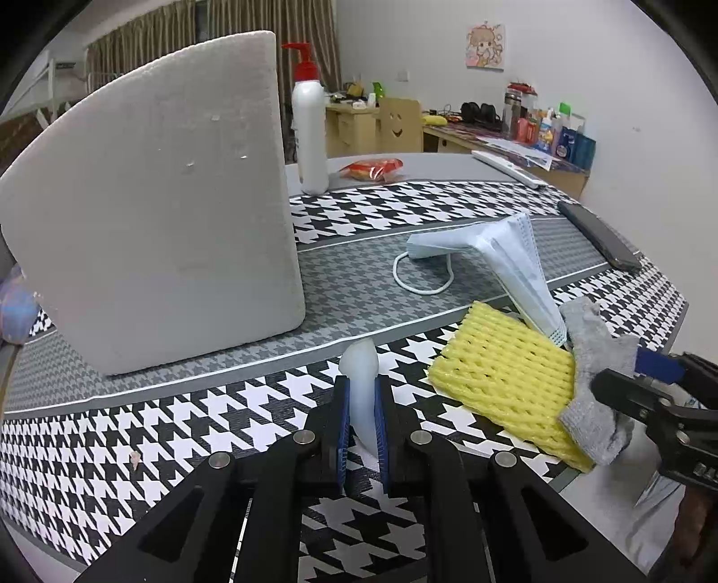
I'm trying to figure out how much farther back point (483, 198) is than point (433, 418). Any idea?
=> about 7.7 inches
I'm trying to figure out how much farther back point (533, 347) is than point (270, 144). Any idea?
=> about 1.9 inches
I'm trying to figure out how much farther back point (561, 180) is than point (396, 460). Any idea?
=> about 24.2 inches
